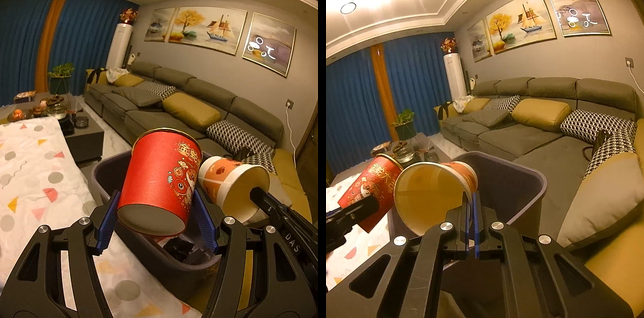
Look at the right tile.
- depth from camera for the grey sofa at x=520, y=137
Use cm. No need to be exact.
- 126cm
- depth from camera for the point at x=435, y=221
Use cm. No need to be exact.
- 13cm
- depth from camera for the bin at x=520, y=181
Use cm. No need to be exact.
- 24cm
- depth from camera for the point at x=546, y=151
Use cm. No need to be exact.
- 96cm
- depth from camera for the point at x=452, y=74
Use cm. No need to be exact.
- 276cm
